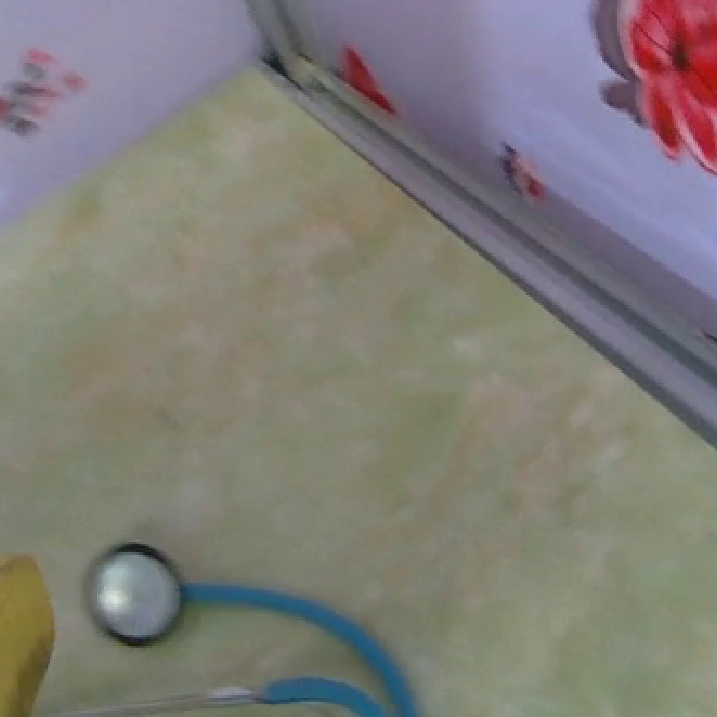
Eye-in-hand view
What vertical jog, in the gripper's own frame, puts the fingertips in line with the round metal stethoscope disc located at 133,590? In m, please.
The up/down move of the end effector in its own frame that lines it up with the round metal stethoscope disc located at 133,590 is 0.219 m down.
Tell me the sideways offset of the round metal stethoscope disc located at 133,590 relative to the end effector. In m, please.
For the round metal stethoscope disc located at 133,590: 0.143 m to the left.
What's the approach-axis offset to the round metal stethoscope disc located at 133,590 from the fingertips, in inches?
8.1 in ahead.
